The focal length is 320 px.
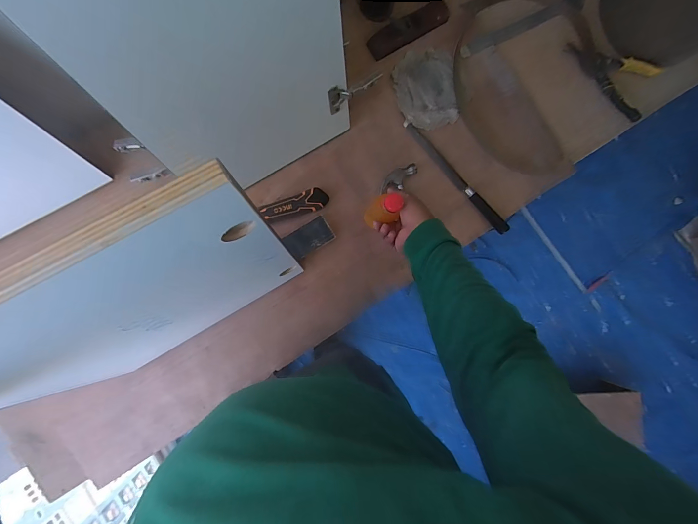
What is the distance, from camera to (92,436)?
62.7 cm

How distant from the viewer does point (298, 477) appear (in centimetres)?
20.6

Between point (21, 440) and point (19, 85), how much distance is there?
639 mm

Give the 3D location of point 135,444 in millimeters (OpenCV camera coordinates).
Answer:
(-431, 367, 645)

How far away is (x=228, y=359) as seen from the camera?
659 mm

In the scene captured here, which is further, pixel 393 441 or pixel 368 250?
pixel 368 250

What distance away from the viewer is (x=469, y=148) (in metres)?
0.73

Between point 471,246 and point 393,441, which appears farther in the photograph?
point 471,246

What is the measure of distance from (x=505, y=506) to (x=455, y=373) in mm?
203

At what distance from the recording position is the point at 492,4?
2.485 ft

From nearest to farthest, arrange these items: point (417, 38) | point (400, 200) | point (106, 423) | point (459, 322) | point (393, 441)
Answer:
point (393, 441) → point (459, 322) → point (400, 200) → point (106, 423) → point (417, 38)

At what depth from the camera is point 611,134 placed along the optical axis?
0.77 meters

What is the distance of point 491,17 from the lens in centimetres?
75.3

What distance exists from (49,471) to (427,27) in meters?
1.19

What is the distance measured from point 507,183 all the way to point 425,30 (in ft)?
1.27

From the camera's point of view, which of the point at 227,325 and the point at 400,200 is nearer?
the point at 400,200

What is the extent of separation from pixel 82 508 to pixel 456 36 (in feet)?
4.13

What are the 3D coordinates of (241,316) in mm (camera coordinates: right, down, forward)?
(-222, 113, 661)

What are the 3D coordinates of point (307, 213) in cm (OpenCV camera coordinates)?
(-8.7, -10.2, 67.0)

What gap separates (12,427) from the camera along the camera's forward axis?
0.58 m

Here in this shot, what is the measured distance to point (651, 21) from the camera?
2.316ft

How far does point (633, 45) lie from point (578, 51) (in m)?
0.12

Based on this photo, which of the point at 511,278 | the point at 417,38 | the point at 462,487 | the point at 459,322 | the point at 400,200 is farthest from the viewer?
the point at 511,278
